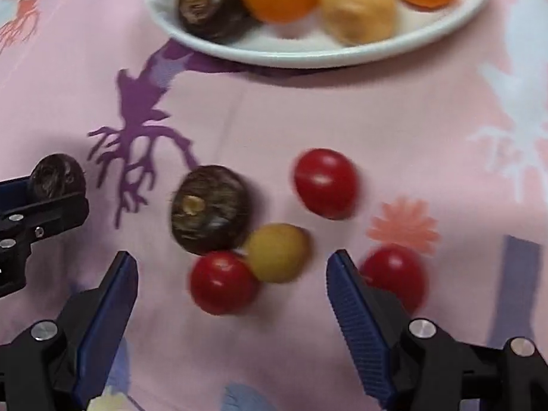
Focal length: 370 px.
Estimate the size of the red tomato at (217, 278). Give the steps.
Real span: about 3.0 cm
Endpoints: (202, 256), (240, 312)
Span in pixels = sqrt((240 - 202)^2 + (312 - 256)^2) = 68 px
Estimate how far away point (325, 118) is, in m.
0.188
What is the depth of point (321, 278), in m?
0.158
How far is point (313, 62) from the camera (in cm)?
17.1
